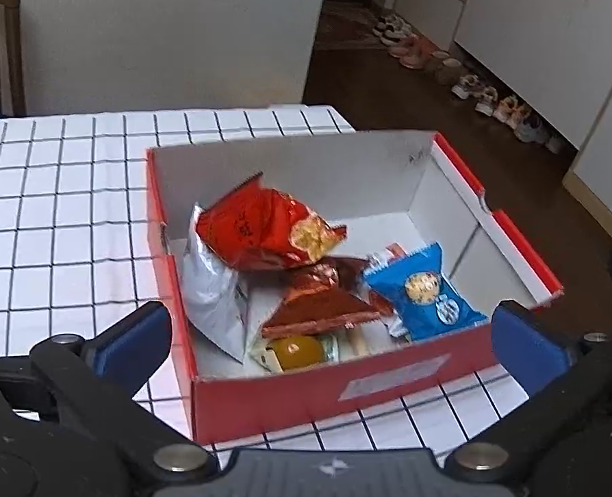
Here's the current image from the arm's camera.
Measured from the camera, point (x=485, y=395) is 15.8 in away.
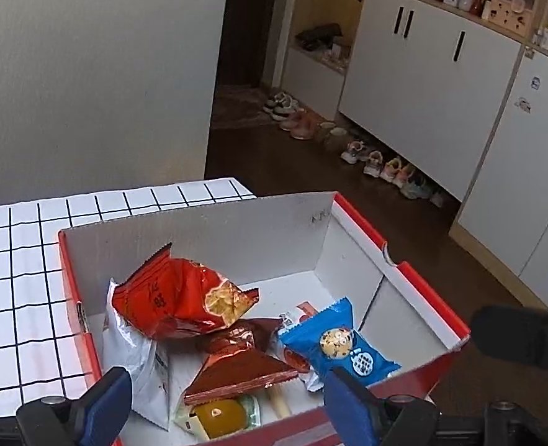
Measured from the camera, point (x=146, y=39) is 44.0 in away.
